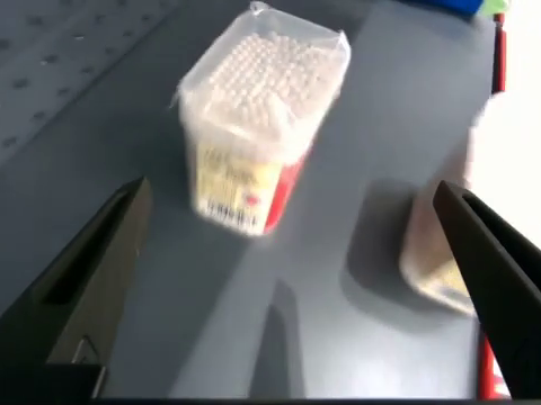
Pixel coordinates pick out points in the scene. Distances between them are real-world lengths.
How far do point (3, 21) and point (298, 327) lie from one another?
0.807ft

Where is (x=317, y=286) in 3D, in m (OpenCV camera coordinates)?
(0.027, 0.051, 0.221)

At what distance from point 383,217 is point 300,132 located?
0.112 meters

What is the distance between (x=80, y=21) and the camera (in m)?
0.257

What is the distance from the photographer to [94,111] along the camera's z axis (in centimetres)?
27.6

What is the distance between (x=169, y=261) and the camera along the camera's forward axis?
221 millimetres

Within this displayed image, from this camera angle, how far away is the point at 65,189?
0.796 feet

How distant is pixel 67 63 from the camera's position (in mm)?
261

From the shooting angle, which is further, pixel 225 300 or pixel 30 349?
pixel 225 300

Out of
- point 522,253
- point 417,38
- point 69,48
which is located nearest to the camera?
point 522,253

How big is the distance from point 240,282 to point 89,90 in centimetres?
19.5

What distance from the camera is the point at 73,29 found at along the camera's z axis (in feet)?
0.835

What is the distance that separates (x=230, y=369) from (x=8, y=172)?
19.4 cm

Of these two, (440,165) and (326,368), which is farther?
(440,165)

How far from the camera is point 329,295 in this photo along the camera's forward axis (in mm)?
219

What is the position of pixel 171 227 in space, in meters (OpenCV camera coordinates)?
(-0.063, 0.016, 0.232)

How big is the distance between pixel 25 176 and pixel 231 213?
0.144 metres

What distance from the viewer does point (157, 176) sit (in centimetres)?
25.2

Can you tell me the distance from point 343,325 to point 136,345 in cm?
11.4

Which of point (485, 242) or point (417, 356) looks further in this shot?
point (417, 356)

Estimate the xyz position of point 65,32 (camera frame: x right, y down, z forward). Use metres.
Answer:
(-0.141, -0.118, 0.250)

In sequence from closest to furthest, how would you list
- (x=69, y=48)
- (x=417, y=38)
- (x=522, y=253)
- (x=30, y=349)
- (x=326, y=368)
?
(x=30, y=349) → (x=522, y=253) → (x=326, y=368) → (x=69, y=48) → (x=417, y=38)

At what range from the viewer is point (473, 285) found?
0.332 feet
